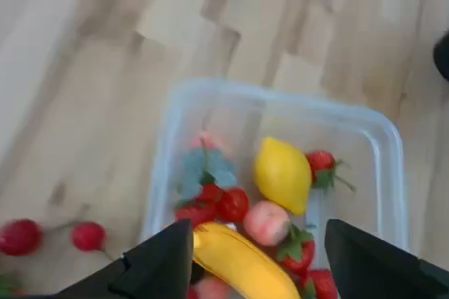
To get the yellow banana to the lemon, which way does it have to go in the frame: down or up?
up
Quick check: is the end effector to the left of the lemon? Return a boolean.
True
